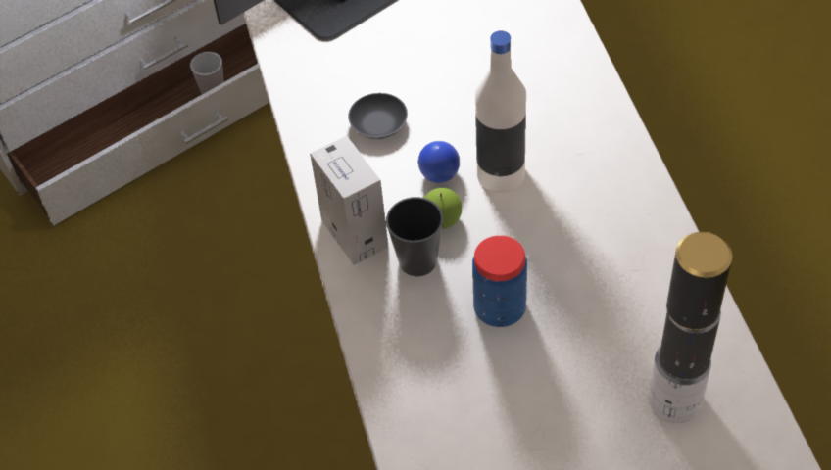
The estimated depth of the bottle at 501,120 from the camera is 6.5 ft.
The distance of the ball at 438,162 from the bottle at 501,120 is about 0.5 ft.
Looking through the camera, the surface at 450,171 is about 6.9 ft away.
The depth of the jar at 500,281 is 6.2 ft.
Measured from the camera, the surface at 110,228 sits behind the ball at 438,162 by 2.9 ft.
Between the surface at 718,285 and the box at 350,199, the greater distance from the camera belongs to the box at 350,199.
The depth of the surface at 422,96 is 7.4 ft.
